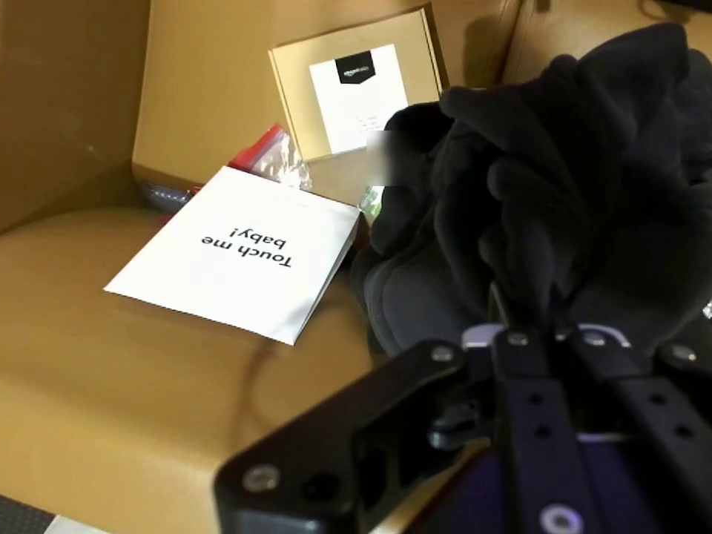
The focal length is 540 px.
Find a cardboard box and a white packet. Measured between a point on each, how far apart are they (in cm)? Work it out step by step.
Cardboard box: at (357, 89), depth ≈ 78.7 cm
White packet: at (234, 256), depth ≈ 72.6 cm
Gap in the image plane ≈ 28.9 cm
Depth gap = 78.7 − 72.6 = 6.1 cm
Straight-line distance = √(gap in the image plane² + depth gap²) = √(28.9² + 6.1²) = 29.5 cm
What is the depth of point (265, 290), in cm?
69.2
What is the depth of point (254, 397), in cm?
59.0
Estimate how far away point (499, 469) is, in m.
0.087
